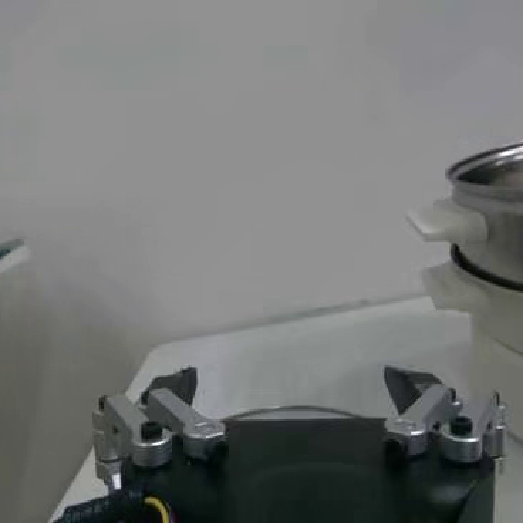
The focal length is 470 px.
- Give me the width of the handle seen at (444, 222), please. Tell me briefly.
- Close to 56 millimetres.
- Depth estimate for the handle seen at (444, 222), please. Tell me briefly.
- Estimated at 351 millimetres.
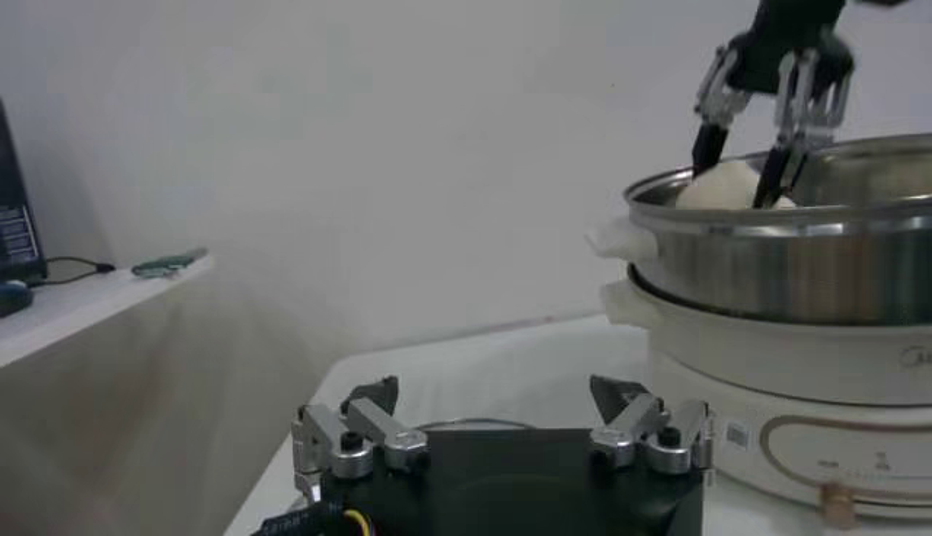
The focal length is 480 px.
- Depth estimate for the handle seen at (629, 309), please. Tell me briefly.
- Estimated at 393 millimetres.
